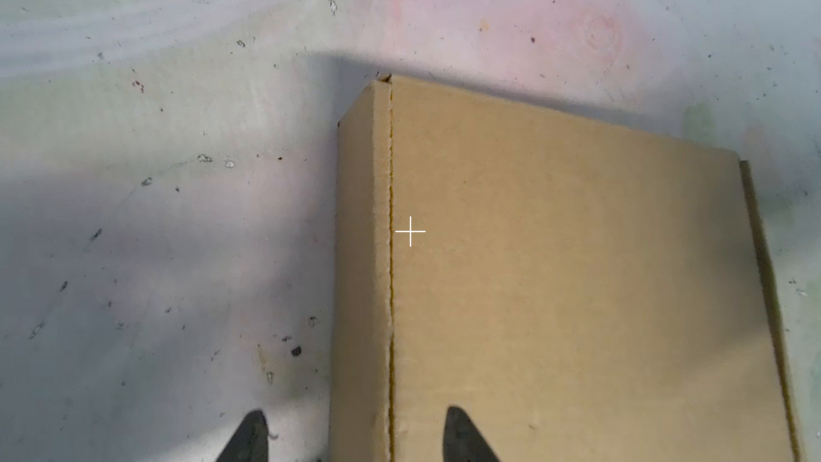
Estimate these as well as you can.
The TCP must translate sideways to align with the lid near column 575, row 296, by 3.3 inches right.
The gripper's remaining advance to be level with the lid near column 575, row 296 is 2.3 inches.
